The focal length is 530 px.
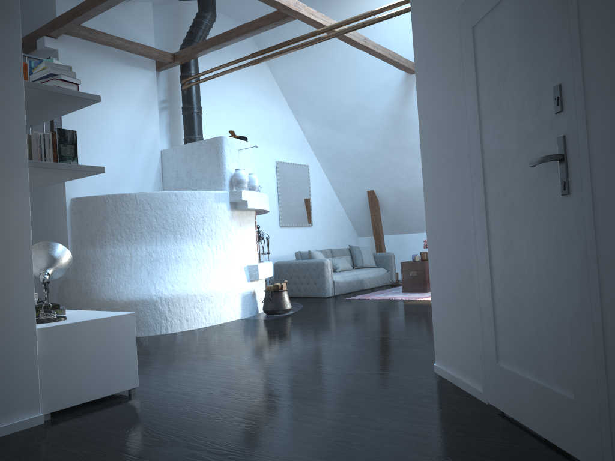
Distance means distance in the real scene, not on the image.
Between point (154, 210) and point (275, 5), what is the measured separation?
267cm

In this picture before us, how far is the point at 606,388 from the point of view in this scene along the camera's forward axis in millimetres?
1776

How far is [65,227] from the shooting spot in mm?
6278

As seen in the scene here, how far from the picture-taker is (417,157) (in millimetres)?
9652

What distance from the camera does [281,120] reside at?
390 inches

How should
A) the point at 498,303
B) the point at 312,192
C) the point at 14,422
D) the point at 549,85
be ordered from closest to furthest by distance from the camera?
the point at 549,85 → the point at 498,303 → the point at 14,422 → the point at 312,192

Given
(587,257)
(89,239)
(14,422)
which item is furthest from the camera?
(89,239)

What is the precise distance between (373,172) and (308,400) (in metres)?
7.76

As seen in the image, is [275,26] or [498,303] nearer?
[498,303]

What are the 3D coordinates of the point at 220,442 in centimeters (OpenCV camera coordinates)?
(-40, 96, 241)

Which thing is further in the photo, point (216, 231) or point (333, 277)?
point (333, 277)

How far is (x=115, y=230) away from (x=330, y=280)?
142 inches

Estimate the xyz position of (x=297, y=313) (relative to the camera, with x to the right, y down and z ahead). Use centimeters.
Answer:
(-13, 105, 680)

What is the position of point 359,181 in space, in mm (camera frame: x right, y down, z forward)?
(1039, -979, 10655)

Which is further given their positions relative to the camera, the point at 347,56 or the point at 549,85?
the point at 347,56

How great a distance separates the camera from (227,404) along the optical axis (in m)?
2.98

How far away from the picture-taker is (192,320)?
5.96 meters

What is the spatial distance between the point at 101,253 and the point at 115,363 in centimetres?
314

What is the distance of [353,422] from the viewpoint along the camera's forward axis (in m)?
2.56

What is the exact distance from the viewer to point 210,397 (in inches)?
124

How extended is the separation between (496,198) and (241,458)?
63.3 inches

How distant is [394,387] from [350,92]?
705cm

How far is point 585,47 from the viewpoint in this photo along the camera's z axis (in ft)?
5.85
